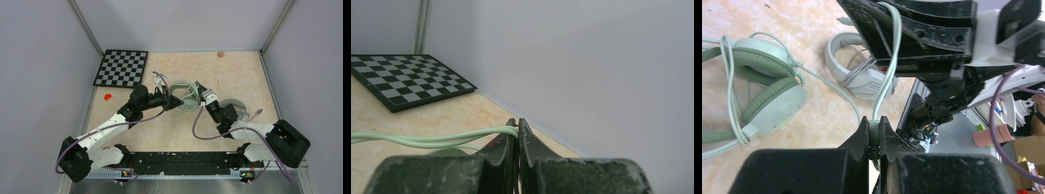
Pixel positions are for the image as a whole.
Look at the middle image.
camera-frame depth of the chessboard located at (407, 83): about 54.7 cm
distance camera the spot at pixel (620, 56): about 51.7 cm
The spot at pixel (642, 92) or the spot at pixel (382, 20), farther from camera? the spot at pixel (382, 20)
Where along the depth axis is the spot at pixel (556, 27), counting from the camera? about 56.6 cm
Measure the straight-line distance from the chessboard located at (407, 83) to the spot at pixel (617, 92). about 66.1 cm
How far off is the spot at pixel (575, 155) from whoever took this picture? about 60.8 cm
